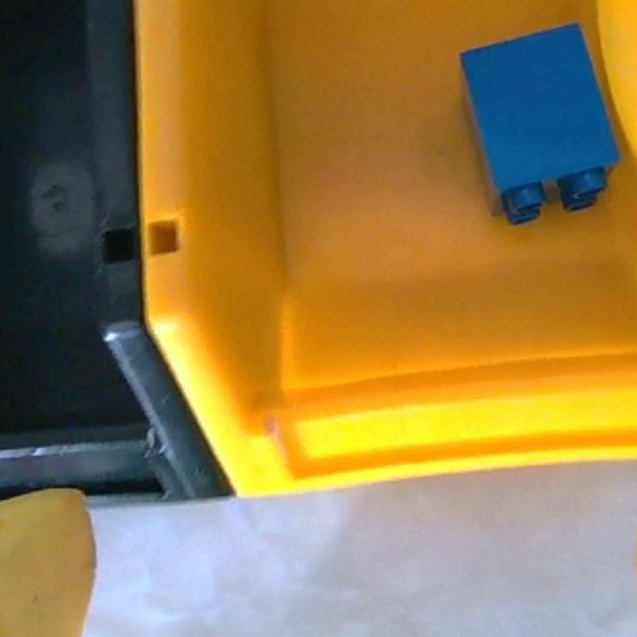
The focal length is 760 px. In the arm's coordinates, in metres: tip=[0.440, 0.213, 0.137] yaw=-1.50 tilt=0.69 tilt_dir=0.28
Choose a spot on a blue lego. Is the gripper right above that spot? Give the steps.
Blue lego: at (543, 128)
Where the gripper would land: (425, 473)
Gap right in the picture ≈ 0.031 m
Gap up in the picture ≈ 0.083 m
Picture right, in the arm's axes = (cos(yaw), sin(yaw)) = (cos(-1.50), sin(-1.50)) = (0.071, -0.997)
Picture up, in the arm's axes = (-sin(yaw), cos(yaw)) = (0.997, 0.071)
Move = gap right * picture right + gap up * picture up = 0.031 * (0.071, -0.997) + 0.083 * (0.997, 0.071) = (0.085, -0.025) m
Target = tip + move = (0.440, 0.213) + (0.085, -0.025) = (0.525, 0.188) m
Distance to move = sqrt(0.085^2 + (-0.025)^2) = 0.089 m
Lined up (within 0.02 m)? 0.089 >= 0.02, so no
